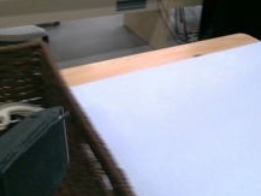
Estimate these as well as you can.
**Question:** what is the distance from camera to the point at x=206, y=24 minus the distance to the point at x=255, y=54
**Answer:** ~97.5 centimetres

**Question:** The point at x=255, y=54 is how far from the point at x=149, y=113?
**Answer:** ~36.1 centimetres

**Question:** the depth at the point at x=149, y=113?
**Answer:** ~42.1 centimetres

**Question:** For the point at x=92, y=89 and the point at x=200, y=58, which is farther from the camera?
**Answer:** The point at x=200, y=58

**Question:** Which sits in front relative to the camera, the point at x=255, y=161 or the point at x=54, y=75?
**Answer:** The point at x=54, y=75

